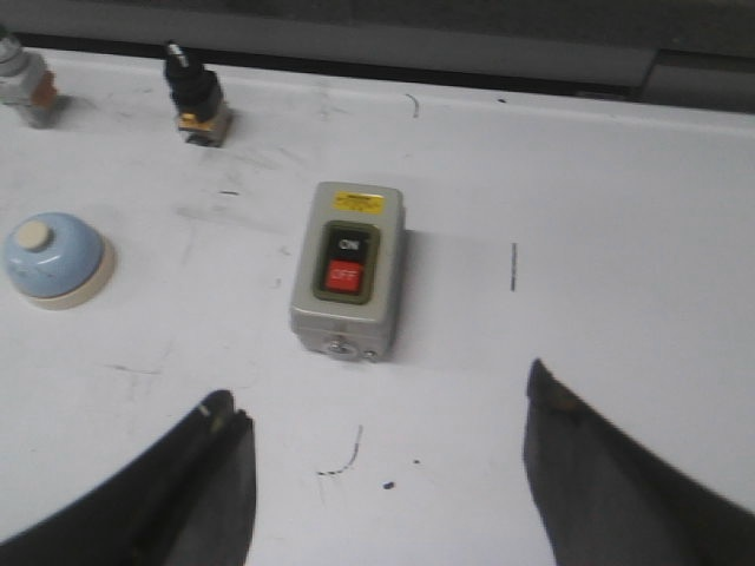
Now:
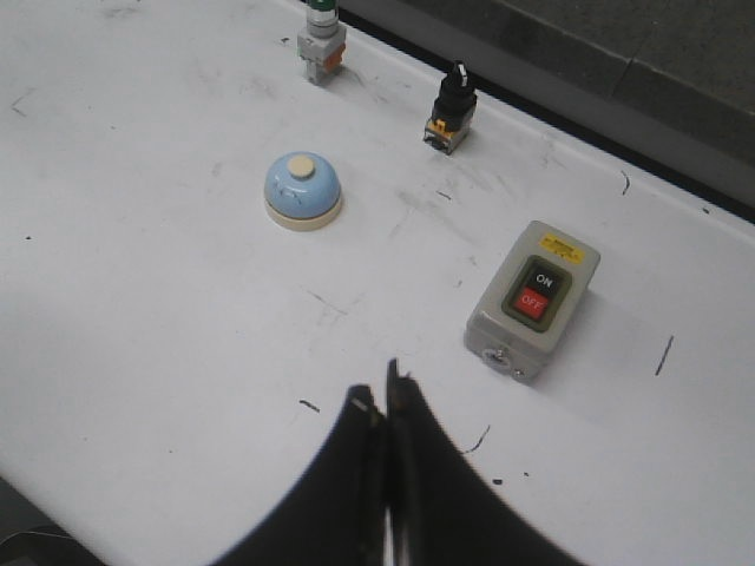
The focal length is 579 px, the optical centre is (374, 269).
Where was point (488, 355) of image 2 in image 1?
[331, 349]
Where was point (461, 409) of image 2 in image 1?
[324, 421]
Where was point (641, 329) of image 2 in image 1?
[480, 248]
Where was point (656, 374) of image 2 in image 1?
[512, 290]
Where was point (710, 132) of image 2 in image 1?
[465, 19]
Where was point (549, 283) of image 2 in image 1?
[355, 246]
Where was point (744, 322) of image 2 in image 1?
[576, 196]
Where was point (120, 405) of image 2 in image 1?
out of view
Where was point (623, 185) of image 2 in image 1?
[412, 108]
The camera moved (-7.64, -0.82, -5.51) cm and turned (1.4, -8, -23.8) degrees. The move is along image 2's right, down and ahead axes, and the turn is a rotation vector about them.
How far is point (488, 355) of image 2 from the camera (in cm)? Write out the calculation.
In image 1: (331, 349)
Lens distortion: small
Without the rotation = (331, 349) rotated by (-1.4, 8, 23.8) degrees = (378, 355)
Parallax in x = 378 - 488 = -110 px
Pixels from centre = 378 - 374 = 4 px
Depth = (focal length * move right - pixels from centre * move ahead) / parallax = (579 * (-7.64) - 4 * (-5.51)) / (-110) = (-4423.56 - (-22.04)) / (-110) = -4401.52 / (-110) = 40.0 cm
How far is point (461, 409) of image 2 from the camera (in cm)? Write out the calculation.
In image 1: (324, 421)
Lens distortion: small
Without the rotation = (324, 421) rotated by (-1.4, 8, 23.8) degrees = (343, 418)
Parallax in x = 343 - 461 = -118 px
Pixels from centre = 343 - 374 = -31 px
Depth = (focal length * move right - pixels from centre * move ahead) / parallax = (579 * (-7.64) - (-31) * (-5.51)) / (-118) = (-4423.56 - 170.81) / (-118) = -4594.37 / (-118) = 38.9 cm
